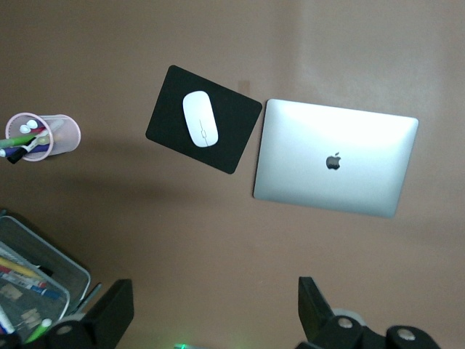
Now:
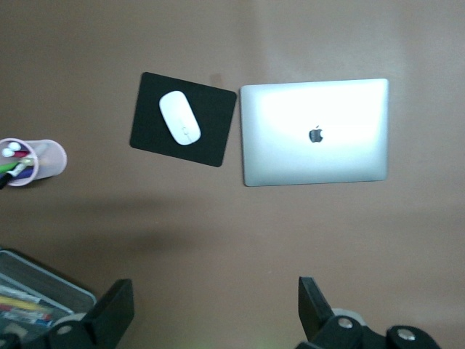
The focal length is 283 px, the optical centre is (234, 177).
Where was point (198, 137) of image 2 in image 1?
[215, 142]
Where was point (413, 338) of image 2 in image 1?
on the gripper
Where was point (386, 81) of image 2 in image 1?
[416, 121]
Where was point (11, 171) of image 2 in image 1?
[26, 146]
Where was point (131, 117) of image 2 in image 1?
[151, 108]
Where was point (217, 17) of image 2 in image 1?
[258, 21]
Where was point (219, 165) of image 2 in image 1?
[231, 172]
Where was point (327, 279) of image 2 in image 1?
hidden
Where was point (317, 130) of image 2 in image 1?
[335, 157]
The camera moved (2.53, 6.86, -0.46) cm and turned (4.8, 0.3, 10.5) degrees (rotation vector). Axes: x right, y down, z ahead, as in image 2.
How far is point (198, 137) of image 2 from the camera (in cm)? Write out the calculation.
Match in image 1: (215, 142)
Lens distortion: small
Corrected for the turn = (215, 142) rotated by (-4.8, -0.3, -10.5) degrees = (210, 170)
Shift in y = 170 - 137 = 33 px
Pixels from centre = 170 - 177 = -7 px
Depth = (focal length · move down - pixels from centre · move ahead) / shift = (283 · 6.86 - (-7) · (-0.46)) / 33 = (1941.38 - 3.22) / 33 = 1938.16 / 33 = 58.7 cm
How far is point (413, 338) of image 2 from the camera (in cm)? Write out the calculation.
Match in image 1: it moves with the camera, so can't triangulate
Estimated depth ≈ 9.2 cm
